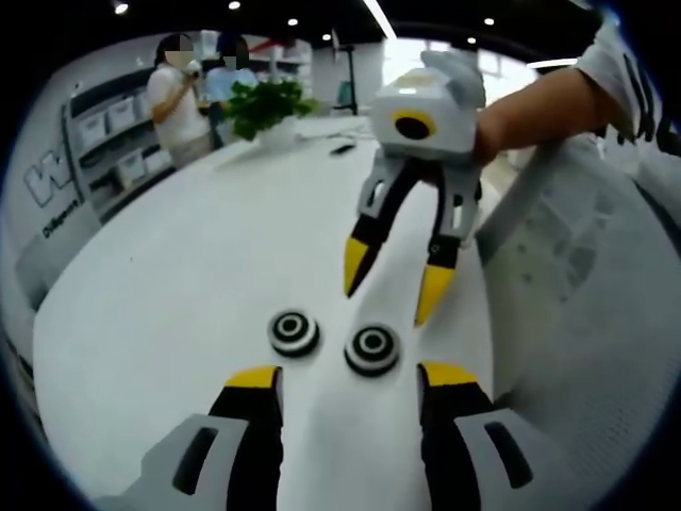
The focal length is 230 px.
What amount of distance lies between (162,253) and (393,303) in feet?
1.262

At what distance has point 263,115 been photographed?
0.608 meters

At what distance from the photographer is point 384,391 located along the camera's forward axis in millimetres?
148

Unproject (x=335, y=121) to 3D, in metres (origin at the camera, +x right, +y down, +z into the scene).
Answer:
(-0.069, -0.933, 1.307)

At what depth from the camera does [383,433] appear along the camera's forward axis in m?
0.123

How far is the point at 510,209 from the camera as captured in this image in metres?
0.240

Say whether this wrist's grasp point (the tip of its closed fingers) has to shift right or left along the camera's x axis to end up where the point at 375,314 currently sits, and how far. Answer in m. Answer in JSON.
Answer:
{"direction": "right", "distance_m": 0.023}

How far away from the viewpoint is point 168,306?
21.6 centimetres

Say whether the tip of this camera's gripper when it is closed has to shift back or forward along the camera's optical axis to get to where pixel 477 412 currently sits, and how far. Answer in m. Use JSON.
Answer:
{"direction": "back", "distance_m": 0.058}

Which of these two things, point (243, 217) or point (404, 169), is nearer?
point (404, 169)

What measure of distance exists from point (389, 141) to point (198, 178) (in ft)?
2.526

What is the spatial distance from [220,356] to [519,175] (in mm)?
401

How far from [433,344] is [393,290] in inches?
2.77

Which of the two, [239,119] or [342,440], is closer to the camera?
[342,440]

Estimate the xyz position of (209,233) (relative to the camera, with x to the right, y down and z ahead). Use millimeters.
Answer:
(-234, -48, 333)

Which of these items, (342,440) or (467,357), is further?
(467,357)

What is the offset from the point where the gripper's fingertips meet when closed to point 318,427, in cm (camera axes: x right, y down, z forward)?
(-2.3, 5.9, 1.3)

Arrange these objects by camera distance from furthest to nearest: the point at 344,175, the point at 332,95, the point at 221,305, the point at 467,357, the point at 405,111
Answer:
1. the point at 332,95
2. the point at 344,175
3. the point at 221,305
4. the point at 467,357
5. the point at 405,111

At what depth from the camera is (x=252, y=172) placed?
1.851 feet

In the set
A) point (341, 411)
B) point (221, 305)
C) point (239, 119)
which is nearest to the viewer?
point (341, 411)

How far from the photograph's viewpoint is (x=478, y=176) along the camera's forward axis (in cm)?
14.0

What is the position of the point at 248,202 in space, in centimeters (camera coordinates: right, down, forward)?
(-19.2, -11.6, 40.7)

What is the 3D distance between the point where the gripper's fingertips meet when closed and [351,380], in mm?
53

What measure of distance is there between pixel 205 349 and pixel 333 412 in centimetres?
13.3

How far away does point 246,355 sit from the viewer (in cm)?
17.4

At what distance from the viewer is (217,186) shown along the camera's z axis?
0.518m

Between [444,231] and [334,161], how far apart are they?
1.621 feet
